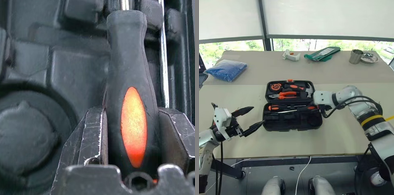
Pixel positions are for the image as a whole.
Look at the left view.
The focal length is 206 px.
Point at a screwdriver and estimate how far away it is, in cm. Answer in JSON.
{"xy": [131, 113], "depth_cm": 8.1}
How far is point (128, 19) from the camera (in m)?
0.090
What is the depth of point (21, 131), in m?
0.095
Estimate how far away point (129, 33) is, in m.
0.090
